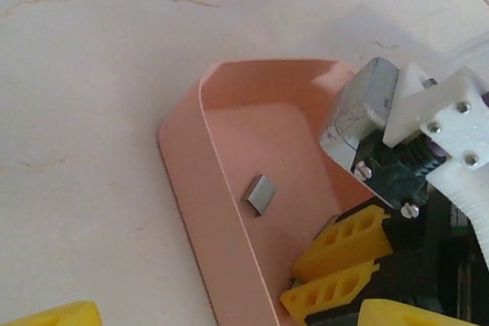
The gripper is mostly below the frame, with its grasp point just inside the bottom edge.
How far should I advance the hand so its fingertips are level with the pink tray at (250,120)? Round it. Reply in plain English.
Only counting the approach direction, the pink tray at (250,120) is forward of the fingertip plane by 6 in.
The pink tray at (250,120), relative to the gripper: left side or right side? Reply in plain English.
The lateral correction needed for the pink tray at (250,120) is to the right.
